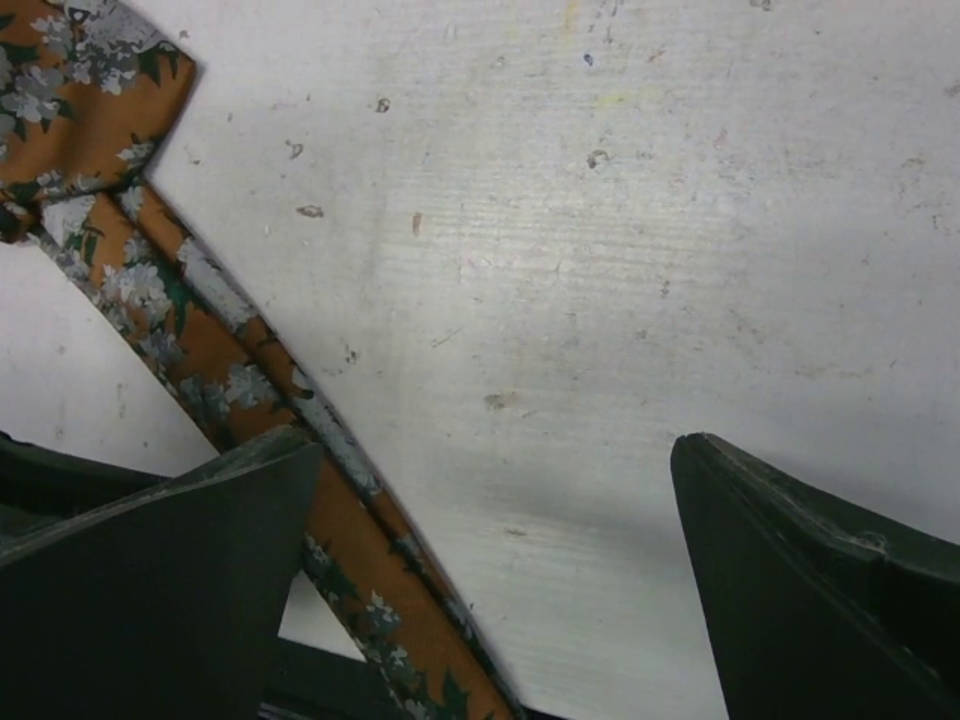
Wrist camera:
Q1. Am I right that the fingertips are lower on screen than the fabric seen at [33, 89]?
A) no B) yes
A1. B

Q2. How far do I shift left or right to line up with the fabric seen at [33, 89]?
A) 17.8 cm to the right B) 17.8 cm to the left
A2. B

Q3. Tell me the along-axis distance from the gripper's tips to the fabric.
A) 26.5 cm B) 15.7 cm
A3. B

